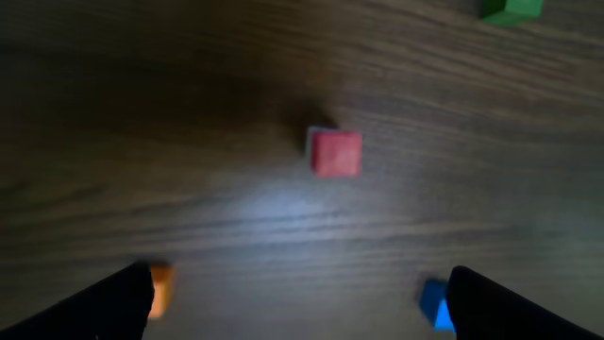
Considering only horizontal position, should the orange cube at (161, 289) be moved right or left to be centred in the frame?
right
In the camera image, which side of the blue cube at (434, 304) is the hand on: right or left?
left
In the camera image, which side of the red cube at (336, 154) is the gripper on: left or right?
left
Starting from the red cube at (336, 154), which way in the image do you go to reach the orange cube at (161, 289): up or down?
down
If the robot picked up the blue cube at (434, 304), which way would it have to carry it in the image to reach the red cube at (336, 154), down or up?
up
